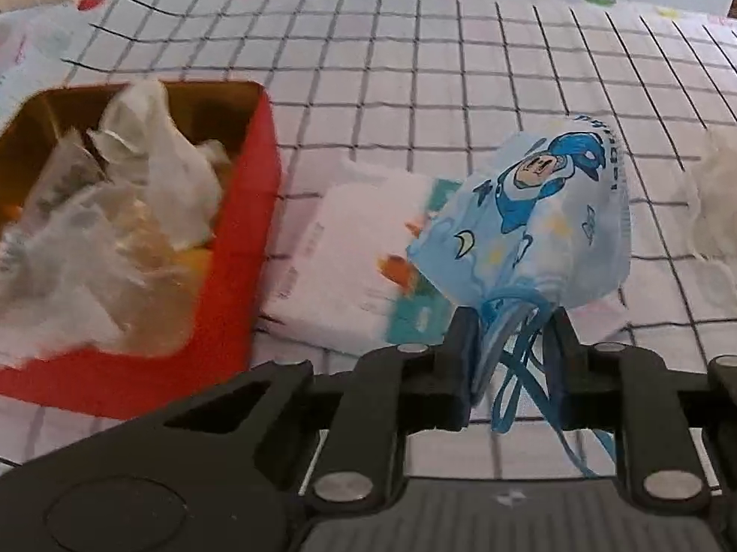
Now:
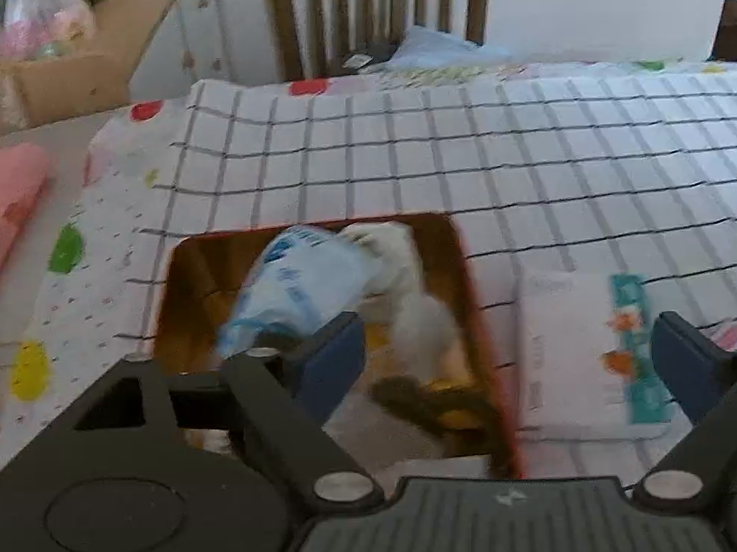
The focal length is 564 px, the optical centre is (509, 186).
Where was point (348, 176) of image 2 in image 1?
[230, 64]
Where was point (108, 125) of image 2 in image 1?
[49, 11]
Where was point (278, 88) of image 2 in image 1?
out of view
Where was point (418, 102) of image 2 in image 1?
[330, 6]
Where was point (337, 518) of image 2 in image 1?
on the gripper
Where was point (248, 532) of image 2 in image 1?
on the gripper
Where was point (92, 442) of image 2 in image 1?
on the gripper
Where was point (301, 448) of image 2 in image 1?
on the gripper
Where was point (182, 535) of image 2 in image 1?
on the gripper
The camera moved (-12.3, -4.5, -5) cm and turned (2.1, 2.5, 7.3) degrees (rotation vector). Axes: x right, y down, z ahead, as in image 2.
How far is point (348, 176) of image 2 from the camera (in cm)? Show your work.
Match in image 1: (230, 64)
Lens distortion: too large to triangulate
Depth by eye ~ 45.4 cm
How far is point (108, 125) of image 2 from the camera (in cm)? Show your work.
Match in image 1: (49, 11)
Lens distortion: too large to triangulate
Depth by eye ~ 46.7 cm
